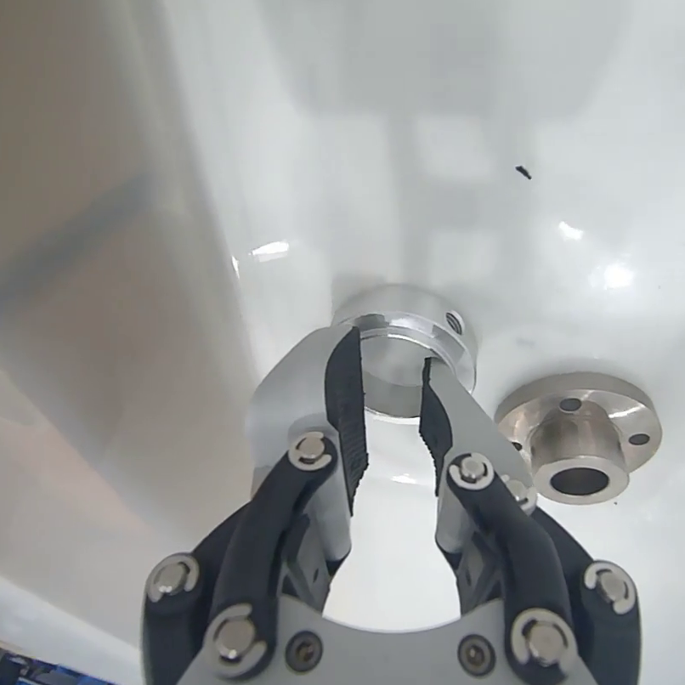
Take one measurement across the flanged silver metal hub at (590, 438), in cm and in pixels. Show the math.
True size ≈ 4.5 cm
Edge pixels: (550, 374), (623, 491)
Size in the image = √((623 − 550)² + (491 − 374)²) = 138 px
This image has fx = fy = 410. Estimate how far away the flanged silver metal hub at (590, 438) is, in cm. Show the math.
Distance = focal length × true size / size in the image = 410 × 4.5 / 138 = 13.4 cm
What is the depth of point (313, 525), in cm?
8.4
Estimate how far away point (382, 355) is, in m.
0.128
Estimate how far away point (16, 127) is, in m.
0.067
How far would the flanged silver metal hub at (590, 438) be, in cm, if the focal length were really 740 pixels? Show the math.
Distance = focal length × true size / size in the image = 740 × 4.5 / 138 = 24.1 cm
